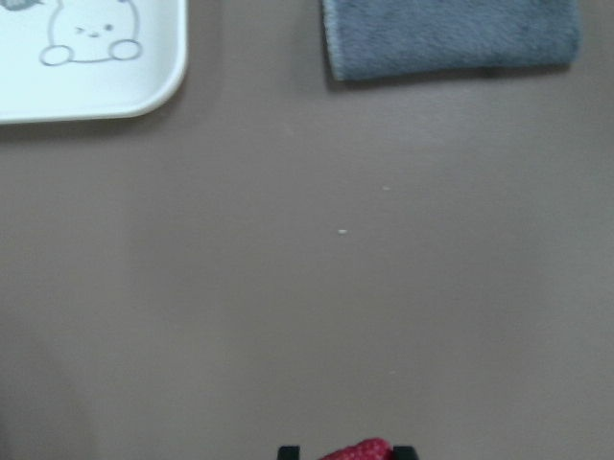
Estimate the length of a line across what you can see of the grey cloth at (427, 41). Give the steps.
Real size ≈ 12.3 cm
Edge pixels: (325, 41), (579, 41)
Size in pixels = 579 − 325 = 254 px
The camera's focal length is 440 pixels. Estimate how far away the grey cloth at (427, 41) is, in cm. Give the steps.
Distance from the camera = focal length × real size / size in pixels = 440 × 12.3 / 254 = 21.3 cm
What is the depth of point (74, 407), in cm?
23.4
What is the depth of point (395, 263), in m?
0.22
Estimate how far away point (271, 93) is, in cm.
24.0
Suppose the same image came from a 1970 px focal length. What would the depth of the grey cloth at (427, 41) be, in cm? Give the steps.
Distance from the camera = focal length × real size / size in pixels = 1970 × 12.3 / 254 = 95.4 cm
